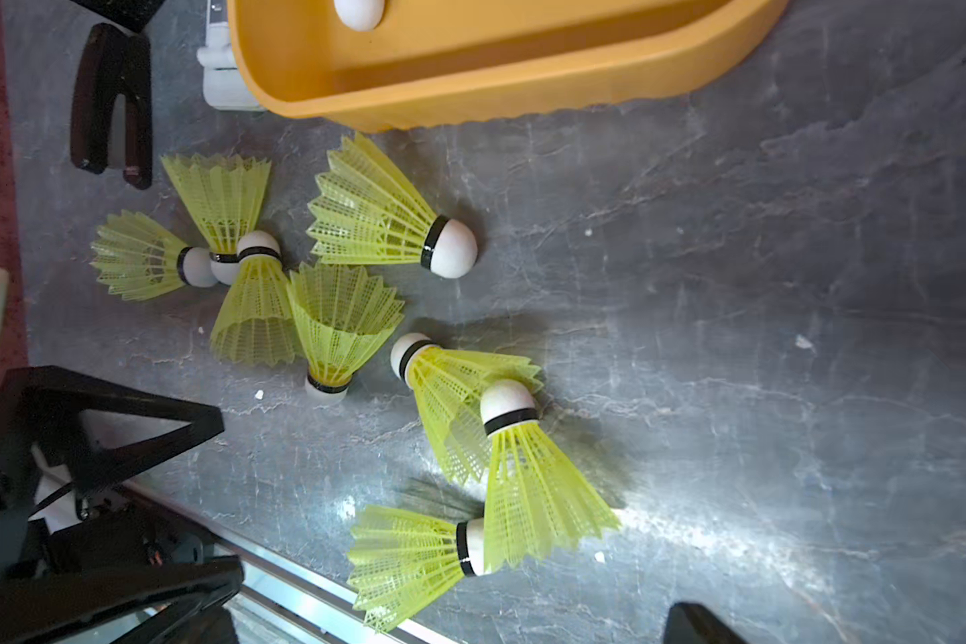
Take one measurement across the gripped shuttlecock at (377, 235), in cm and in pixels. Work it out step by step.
Real size ≈ 4.8 cm
Endpoints: (352, 264), (417, 191)
Apparent size = sqrt((417 - 352)^2 + (264 - 191)^2) = 98 px
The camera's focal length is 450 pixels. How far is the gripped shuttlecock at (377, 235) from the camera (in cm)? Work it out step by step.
Distance from the camera = focal length * real size / apparent size = 450 * 4.8 / 98 = 22.0 cm
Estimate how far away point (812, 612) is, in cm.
18.6
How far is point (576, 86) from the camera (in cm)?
16.4
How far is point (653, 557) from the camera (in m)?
0.21
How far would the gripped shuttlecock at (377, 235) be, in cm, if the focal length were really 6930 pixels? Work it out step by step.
Distance from the camera = focal length * real size / apparent size = 6930 * 4.8 / 98 = 339.4 cm
